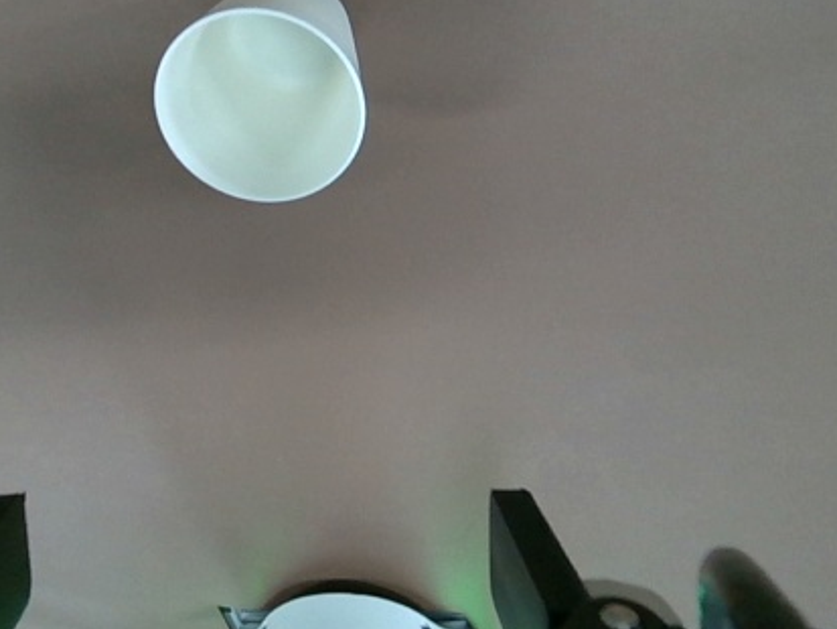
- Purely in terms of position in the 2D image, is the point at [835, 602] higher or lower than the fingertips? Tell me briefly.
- The point at [835, 602] is lower in the 2D image.
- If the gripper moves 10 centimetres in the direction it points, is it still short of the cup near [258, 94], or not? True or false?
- True
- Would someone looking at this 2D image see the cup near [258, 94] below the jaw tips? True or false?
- False.
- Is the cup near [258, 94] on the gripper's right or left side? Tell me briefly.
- My answer: left.
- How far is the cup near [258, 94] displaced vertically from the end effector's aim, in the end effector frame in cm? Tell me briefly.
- 9.3 centimetres up relative to the gripper axis.
